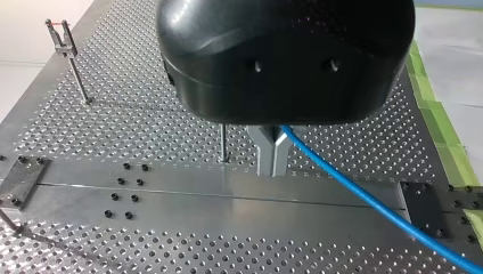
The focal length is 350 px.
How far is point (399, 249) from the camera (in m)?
0.49
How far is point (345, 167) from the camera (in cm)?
58.7
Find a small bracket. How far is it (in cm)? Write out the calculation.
Location: (29, 168)
Edges: (6, 207), (33, 158)
Size in pixels = √((33 − 6)² + (207 − 158)²) = 56 px
True size ≈ 9.1 cm
Distance = focal length × true size / size in pixels = 350 × 9.1 / 56 = 56.9 cm
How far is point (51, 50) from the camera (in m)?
1.80
